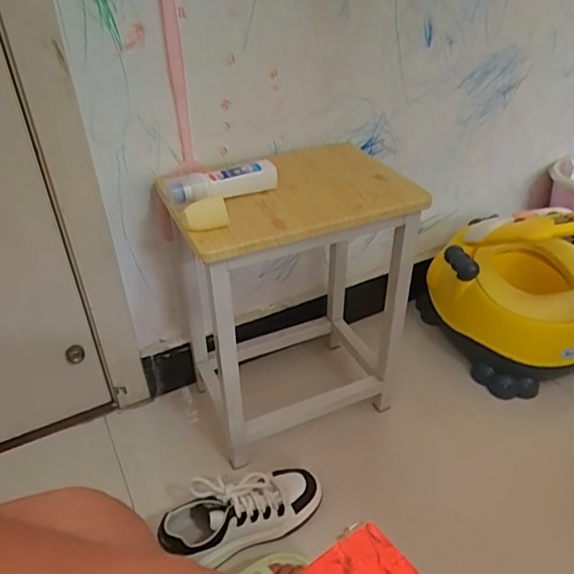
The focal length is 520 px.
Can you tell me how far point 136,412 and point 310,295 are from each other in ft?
1.340

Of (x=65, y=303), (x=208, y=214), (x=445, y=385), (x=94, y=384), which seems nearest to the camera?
(x=208, y=214)

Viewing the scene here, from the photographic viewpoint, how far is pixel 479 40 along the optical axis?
0.935 m

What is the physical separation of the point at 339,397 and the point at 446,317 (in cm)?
32.0

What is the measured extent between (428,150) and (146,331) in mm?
634

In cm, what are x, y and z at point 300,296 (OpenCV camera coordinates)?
(2.8, 1.8, 105.7)

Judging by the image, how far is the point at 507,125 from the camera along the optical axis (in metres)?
1.093

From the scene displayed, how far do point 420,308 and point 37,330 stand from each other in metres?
0.784

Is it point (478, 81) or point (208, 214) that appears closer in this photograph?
point (208, 214)

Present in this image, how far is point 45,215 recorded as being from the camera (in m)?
0.792

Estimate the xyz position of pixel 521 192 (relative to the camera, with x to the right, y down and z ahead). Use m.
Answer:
(0.545, -0.220, 1.219)

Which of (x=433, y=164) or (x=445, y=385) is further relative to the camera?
(x=445, y=385)

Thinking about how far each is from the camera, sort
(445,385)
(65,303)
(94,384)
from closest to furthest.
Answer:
(65,303) → (94,384) → (445,385)

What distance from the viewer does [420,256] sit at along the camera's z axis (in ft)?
3.829

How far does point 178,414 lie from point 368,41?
729 millimetres

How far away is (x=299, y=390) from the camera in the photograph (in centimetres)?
107.3

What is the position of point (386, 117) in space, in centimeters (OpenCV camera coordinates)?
(17.4, -29.7, 91.7)

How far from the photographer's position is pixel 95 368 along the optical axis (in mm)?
989

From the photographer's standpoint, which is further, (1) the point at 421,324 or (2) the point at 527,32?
(1) the point at 421,324

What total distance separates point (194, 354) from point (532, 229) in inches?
25.45

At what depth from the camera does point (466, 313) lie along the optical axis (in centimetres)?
103.7

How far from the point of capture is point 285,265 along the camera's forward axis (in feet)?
3.275

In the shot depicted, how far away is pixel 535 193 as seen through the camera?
4.039 feet
